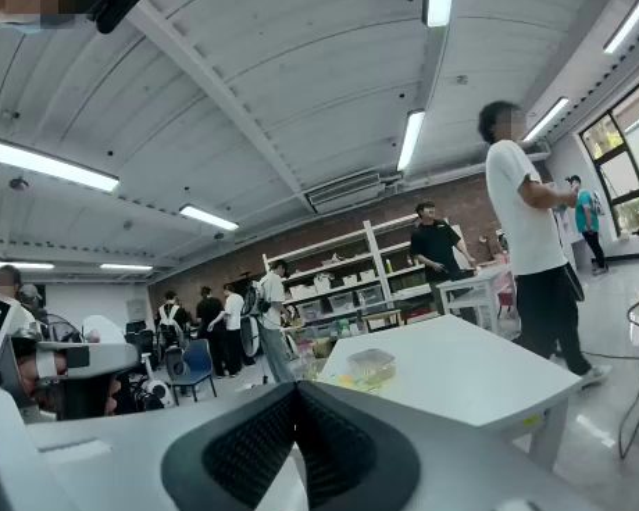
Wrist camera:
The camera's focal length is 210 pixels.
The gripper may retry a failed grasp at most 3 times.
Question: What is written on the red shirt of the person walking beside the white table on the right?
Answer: The person walking beside that table is wearing a white shirt, not a red one.

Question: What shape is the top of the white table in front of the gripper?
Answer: Flat and four-sided

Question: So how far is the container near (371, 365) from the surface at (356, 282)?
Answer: 3.11 meters

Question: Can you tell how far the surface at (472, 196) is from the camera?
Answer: 3.83 meters

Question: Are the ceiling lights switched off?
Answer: No, they are on.

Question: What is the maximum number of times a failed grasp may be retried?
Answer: A failed grasp may be retried at most 3 times.

